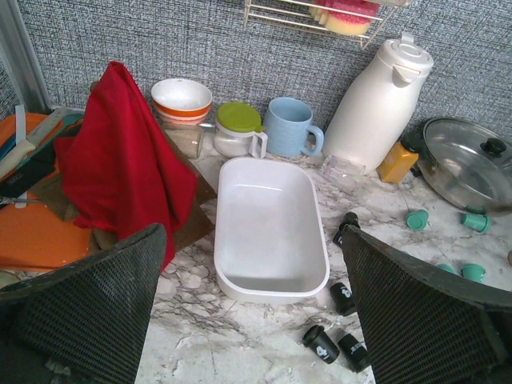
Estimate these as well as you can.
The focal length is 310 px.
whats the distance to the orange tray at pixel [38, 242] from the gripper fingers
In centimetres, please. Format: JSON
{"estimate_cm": 41.8}

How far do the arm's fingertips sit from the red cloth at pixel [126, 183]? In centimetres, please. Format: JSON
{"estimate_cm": 28.1}

